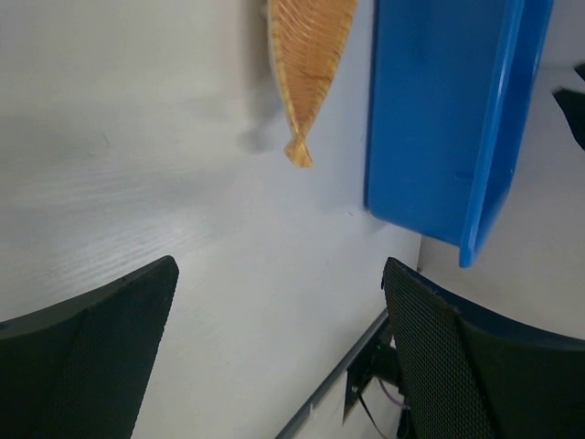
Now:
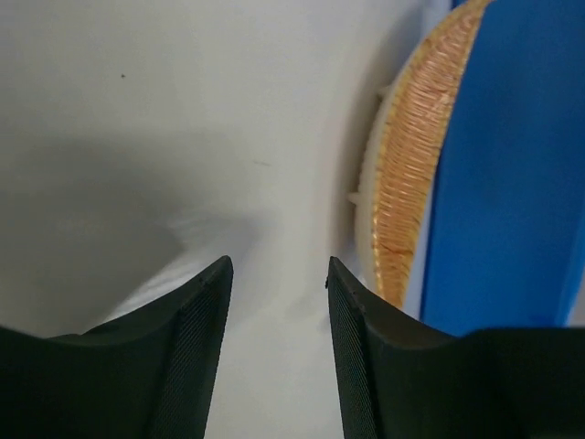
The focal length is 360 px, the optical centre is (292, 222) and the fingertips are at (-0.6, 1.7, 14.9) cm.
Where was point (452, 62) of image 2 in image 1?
out of view
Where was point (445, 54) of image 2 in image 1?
out of view
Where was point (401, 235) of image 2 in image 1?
[320, 64]
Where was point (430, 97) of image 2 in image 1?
out of view
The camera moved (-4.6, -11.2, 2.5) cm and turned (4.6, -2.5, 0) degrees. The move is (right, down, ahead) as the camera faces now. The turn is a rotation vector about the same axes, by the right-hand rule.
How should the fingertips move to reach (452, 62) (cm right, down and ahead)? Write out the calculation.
In image 1: out of view, so can't triangulate
Depth by eye ~ 26.4 cm
Right of the camera ~ 11.9 cm
Down from the camera ~ -11.9 cm
Offset = (right, down, depth) - fingertips = (11.9, -11.9, 26.4) - (-0.6, 1.7, 14.9) = (12.5, -13.6, 11.5) cm
Between the fingers? no
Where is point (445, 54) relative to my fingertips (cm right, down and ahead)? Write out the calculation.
In image 1: out of view, so can't triangulate
Depth by eye ~ 25.4 cm
Right of the camera ~ 10.9 cm
Down from the camera ~ -12.0 cm
Offset = (right, down, depth) - fingertips = (10.9, -12.0, 25.4) - (-0.6, 1.7, 14.9) = (11.5, -13.7, 10.5) cm
Between the fingers? no
